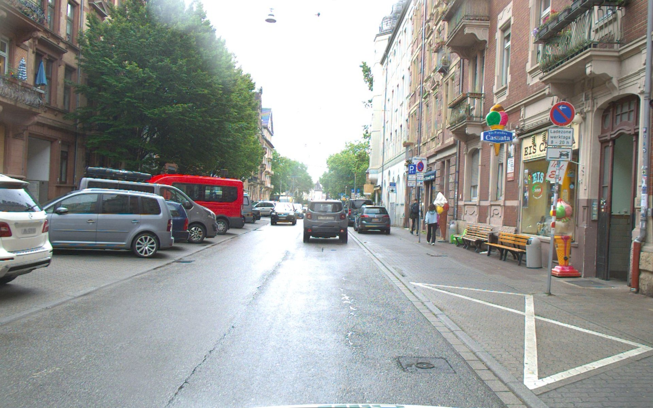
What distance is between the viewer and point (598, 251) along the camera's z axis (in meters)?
12.0

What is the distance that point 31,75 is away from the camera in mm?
26395

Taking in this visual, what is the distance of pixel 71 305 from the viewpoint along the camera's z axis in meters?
7.91

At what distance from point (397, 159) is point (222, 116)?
57.8 feet

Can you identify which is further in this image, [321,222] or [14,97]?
[14,97]

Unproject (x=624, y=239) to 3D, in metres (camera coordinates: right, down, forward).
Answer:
(6.46, 0.82, 12.12)

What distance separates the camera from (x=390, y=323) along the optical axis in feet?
23.2

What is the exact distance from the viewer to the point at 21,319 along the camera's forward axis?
6961mm

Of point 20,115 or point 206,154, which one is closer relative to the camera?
point 20,115

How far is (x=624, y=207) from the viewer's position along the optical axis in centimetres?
1214

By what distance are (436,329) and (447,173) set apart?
19.7m

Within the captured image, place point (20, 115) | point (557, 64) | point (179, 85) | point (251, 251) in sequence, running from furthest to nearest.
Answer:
point (179, 85)
point (20, 115)
point (251, 251)
point (557, 64)

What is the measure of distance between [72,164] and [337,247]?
63.1 feet

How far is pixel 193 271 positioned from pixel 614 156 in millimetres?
9324

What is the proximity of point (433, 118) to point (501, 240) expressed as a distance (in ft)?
45.0

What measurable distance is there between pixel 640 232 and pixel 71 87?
2622 cm

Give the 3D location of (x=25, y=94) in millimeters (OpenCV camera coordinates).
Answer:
(-13171, -4345, 23595)

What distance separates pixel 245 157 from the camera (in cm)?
5312

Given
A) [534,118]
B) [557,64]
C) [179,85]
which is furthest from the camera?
[179,85]

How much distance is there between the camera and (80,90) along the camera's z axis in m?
27.5

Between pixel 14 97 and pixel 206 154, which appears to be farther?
pixel 206 154

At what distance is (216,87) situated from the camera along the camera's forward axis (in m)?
28.1

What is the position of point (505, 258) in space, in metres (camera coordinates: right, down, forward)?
(4.98, 1.59, 15.72)
